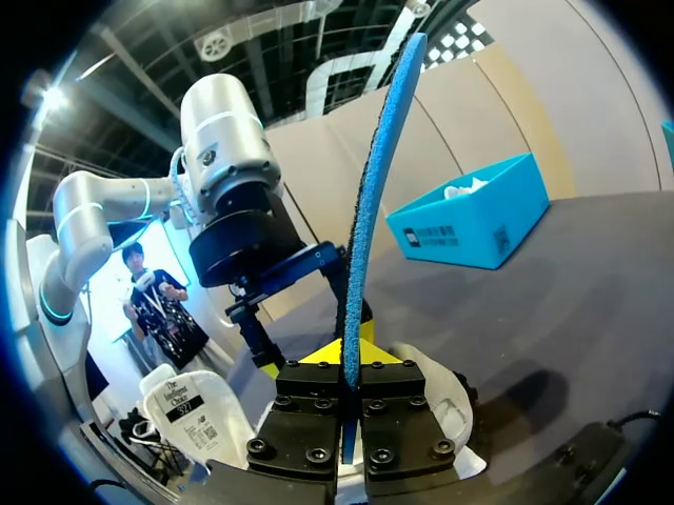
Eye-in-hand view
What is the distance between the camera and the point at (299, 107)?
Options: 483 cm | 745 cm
483 cm
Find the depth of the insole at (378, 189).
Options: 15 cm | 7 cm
7 cm
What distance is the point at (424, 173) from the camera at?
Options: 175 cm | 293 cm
175 cm
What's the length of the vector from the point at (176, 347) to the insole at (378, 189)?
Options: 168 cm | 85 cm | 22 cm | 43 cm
168 cm
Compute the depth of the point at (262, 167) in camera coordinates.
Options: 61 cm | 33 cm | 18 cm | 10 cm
18 cm
